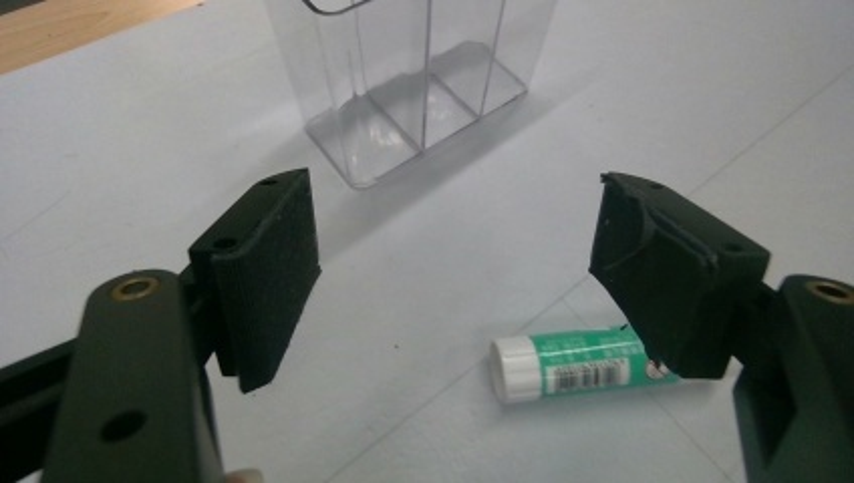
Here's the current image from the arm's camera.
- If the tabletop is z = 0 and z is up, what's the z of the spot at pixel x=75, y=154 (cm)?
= 0.0
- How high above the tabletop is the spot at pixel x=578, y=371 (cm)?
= 2.2
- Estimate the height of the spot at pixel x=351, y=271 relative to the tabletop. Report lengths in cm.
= 0.0
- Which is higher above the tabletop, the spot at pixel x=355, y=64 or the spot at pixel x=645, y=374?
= spot at pixel x=355, y=64
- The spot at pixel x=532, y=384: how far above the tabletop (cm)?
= 2.0
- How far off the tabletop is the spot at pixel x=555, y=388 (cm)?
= 1.9
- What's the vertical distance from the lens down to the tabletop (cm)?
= 18.9
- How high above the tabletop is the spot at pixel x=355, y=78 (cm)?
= 6.9
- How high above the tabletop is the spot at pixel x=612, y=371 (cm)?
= 2.1
